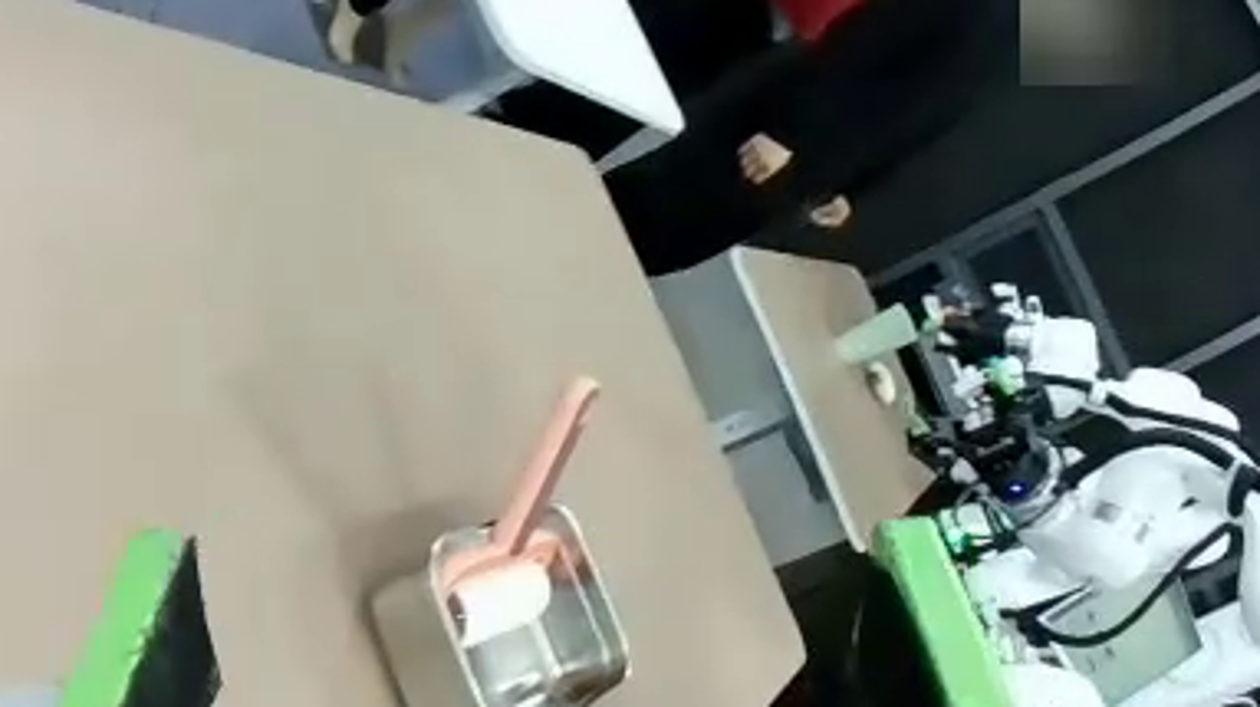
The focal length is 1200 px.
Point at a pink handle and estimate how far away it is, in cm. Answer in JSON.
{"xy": [564, 432], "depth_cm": 65.7}
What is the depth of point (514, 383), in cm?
89.1
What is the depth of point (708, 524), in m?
1.088
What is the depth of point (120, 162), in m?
0.618
